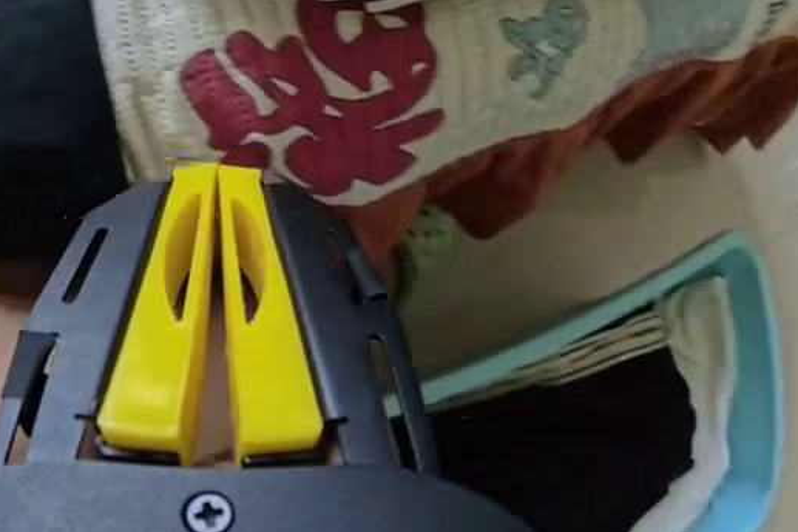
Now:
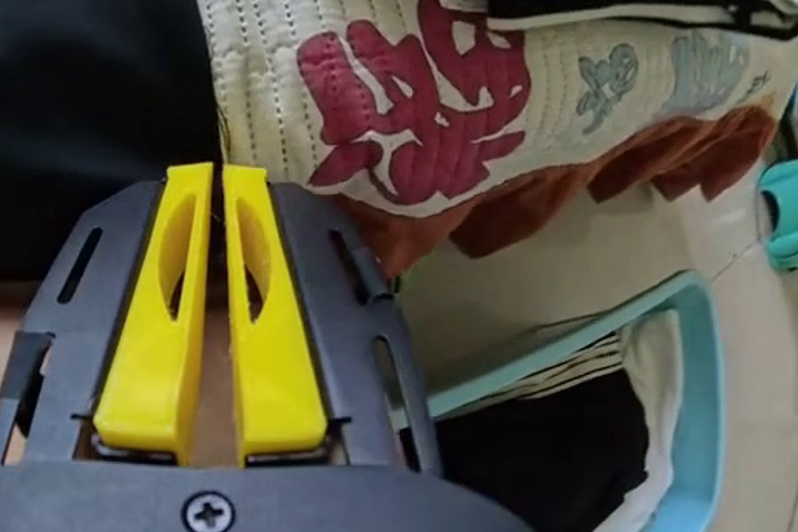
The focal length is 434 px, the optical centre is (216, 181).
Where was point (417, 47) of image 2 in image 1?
[297, 45]
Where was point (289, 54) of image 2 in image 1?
[172, 76]
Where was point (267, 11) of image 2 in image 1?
[156, 40]
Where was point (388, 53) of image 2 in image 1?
[266, 57]
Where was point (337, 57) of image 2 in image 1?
[213, 71]
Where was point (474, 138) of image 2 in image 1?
[377, 123]
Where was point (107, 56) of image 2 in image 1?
[29, 101]
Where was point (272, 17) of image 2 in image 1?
[159, 45]
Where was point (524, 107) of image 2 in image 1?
[432, 83]
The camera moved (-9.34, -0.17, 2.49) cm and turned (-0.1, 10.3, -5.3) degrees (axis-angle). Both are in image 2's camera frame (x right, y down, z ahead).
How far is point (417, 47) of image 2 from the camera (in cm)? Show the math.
Match in image 1: (297, 45)
Lens distortion: too large to triangulate
Depth by eye ≈ 20.3 cm
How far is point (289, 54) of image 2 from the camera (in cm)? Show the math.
Match in image 1: (172, 76)
Lens distortion: small
With the camera's turn undone = (172, 76) rotated by (0.1, -10.3, 5.3) degrees = (101, 64)
Parallax in x = 101 - 289 = -188 px
Pixels from centre = 101 - 216 = -115 px
Depth = (focal length · move right - pixels from centre · move ahead) / parallax = (434 · (-9.34) - (-115) · 2.49) / (-188) = (-4053.56 - (-286.35)) / (-188) = -3767.21 / (-188) = 20.0 cm
